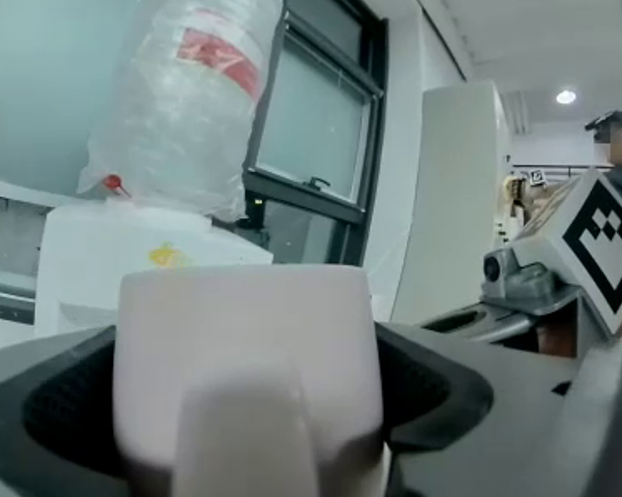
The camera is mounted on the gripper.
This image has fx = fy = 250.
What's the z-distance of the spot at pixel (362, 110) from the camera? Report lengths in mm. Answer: Maybe 1472 mm.
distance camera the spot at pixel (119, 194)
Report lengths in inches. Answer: I'd estimate 10.6 in.
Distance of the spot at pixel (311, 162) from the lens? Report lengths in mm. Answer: I'd estimate 1229 mm.
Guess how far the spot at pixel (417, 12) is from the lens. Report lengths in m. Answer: About 1.318 m.
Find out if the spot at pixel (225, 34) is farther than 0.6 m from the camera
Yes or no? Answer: no
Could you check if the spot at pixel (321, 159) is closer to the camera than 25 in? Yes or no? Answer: no
